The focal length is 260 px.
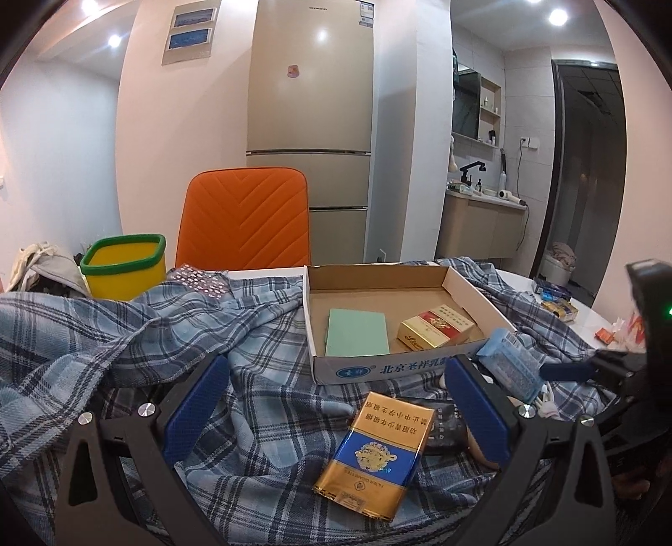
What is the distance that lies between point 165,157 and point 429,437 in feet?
5.501

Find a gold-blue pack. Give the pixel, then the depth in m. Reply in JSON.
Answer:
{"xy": [378, 445], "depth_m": 0.141}

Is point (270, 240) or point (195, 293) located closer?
point (195, 293)

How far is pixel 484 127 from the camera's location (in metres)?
1.521

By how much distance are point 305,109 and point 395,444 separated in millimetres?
1063

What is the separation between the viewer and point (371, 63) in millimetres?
805

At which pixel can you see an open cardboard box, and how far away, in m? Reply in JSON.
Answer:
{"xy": [403, 366], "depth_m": 0.228}

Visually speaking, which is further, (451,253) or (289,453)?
(451,253)

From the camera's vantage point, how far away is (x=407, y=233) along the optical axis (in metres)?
1.302

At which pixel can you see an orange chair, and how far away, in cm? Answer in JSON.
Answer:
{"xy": [246, 223], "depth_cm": 61.2}

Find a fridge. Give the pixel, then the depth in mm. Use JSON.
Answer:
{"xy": [311, 126], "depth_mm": 887}

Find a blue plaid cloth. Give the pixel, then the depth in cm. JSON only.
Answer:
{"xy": [139, 336], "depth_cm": 14.9}

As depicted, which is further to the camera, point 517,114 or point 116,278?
point 517,114

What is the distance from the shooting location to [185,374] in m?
0.182

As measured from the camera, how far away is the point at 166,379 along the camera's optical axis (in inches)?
6.14

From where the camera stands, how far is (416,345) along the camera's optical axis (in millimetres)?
269

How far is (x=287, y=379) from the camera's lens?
0.775 ft

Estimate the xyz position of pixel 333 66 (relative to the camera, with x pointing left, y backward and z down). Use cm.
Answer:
(0.5, -78.4, -86.7)

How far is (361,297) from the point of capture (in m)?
0.372

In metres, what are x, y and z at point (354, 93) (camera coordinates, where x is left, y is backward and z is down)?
(-0.080, -0.858, -0.772)

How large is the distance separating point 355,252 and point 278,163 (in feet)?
1.731

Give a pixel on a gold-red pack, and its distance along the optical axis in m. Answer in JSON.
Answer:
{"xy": [437, 332], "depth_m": 0.272}

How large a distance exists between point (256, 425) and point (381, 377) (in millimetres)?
123
